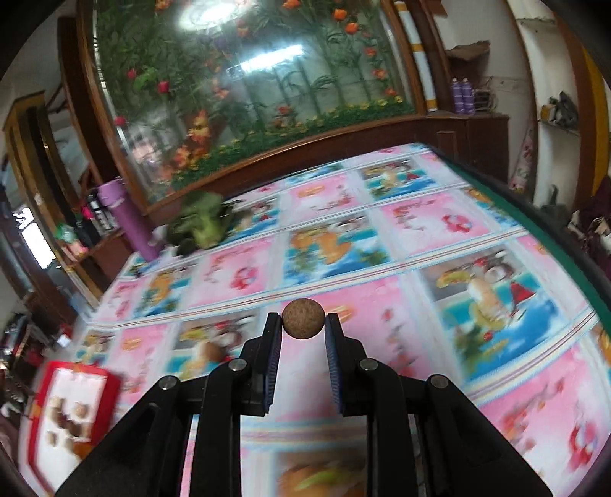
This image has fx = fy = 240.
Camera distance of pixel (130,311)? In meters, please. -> About 0.337 m
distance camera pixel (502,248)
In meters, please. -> About 0.193 m
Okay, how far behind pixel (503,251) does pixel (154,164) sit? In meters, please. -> About 0.965 m
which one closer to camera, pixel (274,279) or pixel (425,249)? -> Pixel (425,249)
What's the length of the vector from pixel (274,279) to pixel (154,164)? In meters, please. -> About 1.381 m
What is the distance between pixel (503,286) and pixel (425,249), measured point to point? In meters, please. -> About 0.101 m
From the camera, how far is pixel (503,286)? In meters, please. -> About 0.162 m
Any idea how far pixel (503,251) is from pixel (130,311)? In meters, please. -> About 0.566 m
